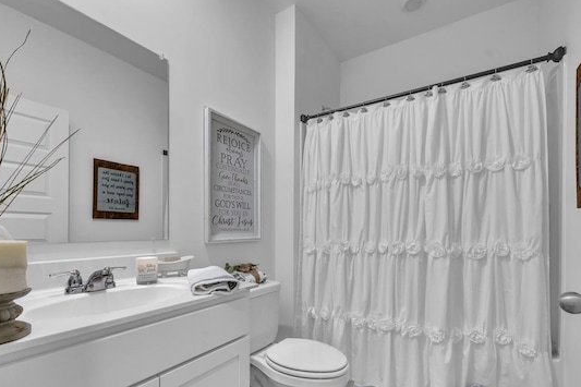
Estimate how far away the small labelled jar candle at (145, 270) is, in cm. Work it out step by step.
Edge pixels: (147, 256), (147, 284)
Actual size ≈ 11.6 cm
Size in pixels = 284 - 256 = 28 px
Focal length ≈ 280 px
Distance from the camera = focal length · actual size / size in pixels = 280 · 11.6 / 28 = 116.0 cm
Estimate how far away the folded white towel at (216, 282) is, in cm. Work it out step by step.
Edge pixels: (188, 285), (238, 280)
Actual size ≈ 18.1 cm
Size in pixels = √((238 - 188)² + (285 - 280)²) = 50 px
Distance from the camera = focal length · actual size / size in pixels = 280 · 18.1 / 50 = 101.4 cm
